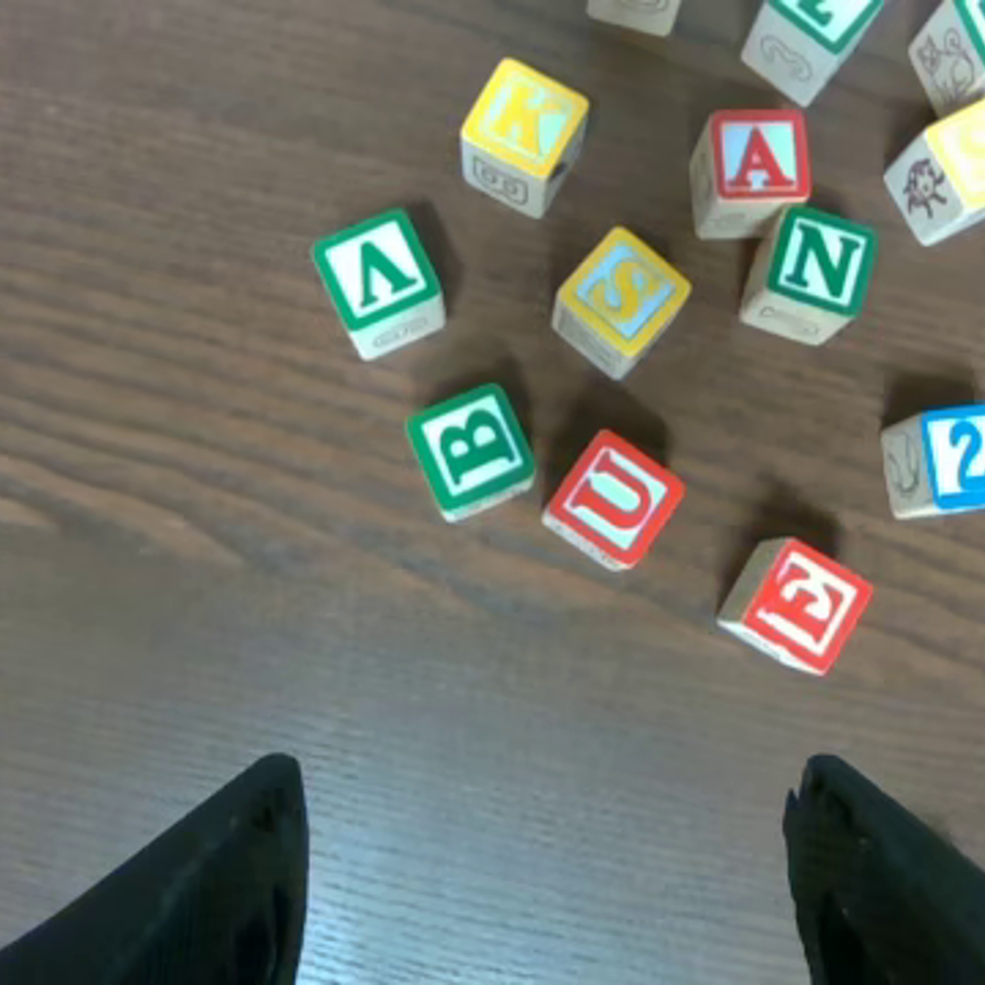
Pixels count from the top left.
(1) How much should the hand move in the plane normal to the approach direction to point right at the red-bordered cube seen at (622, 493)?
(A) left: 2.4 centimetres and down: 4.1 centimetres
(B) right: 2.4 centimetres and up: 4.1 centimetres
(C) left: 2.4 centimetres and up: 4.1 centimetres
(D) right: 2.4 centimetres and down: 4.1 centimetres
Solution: D
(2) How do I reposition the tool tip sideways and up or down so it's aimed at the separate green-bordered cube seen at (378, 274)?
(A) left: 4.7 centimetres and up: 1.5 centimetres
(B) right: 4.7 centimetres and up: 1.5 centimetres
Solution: A
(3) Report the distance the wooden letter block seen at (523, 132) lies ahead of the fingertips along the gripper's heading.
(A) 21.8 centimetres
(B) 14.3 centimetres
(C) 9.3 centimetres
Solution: A
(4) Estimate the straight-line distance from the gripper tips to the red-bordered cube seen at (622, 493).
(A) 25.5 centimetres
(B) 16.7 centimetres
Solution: B
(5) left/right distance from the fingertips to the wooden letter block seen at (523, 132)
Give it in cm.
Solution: Left: 0.5 centimetres.
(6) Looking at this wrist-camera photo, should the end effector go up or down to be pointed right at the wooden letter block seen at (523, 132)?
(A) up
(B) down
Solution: A
